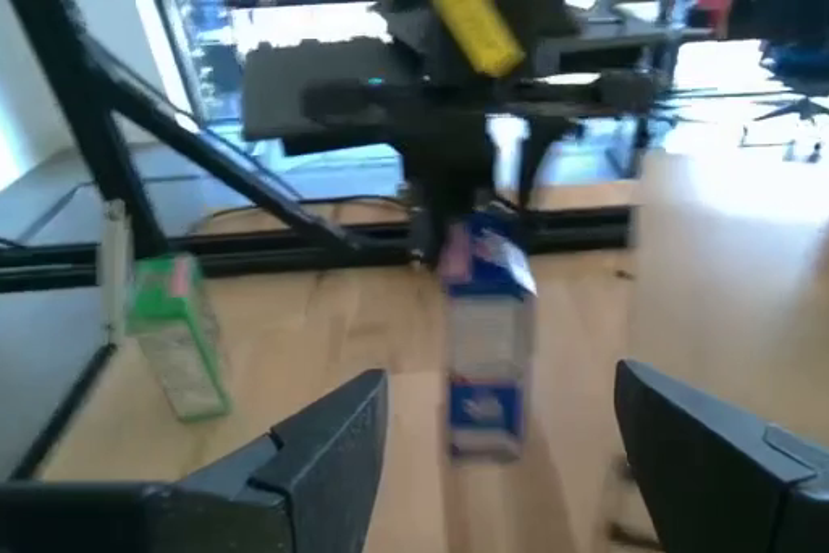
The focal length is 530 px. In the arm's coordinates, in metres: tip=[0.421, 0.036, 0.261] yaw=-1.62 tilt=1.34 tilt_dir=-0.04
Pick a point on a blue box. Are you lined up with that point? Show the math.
Blue box: at (483, 269)
Going straight down, the gripper lands: below the image
Error right in the image ≈ 0.000 m
Error up in the image ≈ 0.140 m
Image right, in the arm's axes = (cos(yaw), sin(yaw)) = (cos(-1.62), sin(-1.62)) = (-0.049, -0.999)
Image up, in the arm's axes = (-sin(yaw), cos(yaw)) = (0.999, -0.049)
Move = error right × image right + error up × image up = 0.000 × (-0.049, -0.999) + 0.140 × (0.999, -0.049) = (0.140, -0.007) m
New position = tip + move = (0.421, 0.036) + (0.140, -0.007) = (0.561, 0.029) m
Length of the move = √(0.140² + (-0.007)²) = 0.140 m
Lined up (within 0.02 m)? 0.140 ≥ 0.02, so no
